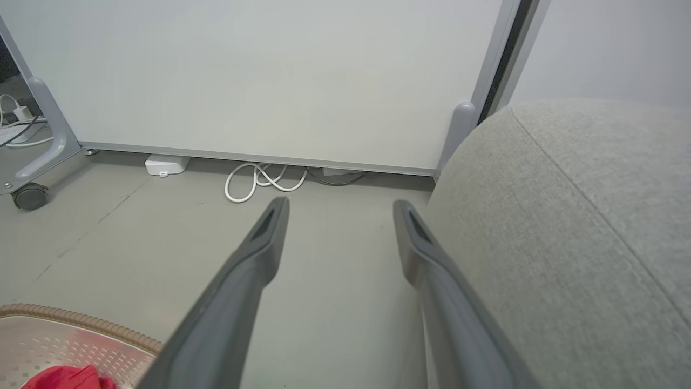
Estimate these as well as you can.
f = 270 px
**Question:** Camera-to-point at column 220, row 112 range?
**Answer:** 58.1 centimeters

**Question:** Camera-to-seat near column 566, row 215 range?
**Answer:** 14.7 centimeters

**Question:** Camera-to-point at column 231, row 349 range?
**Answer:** 6.1 centimeters

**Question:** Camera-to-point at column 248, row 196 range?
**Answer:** 63.9 centimeters

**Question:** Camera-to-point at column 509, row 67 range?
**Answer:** 47.7 centimeters

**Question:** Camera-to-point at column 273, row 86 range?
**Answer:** 53.5 centimeters

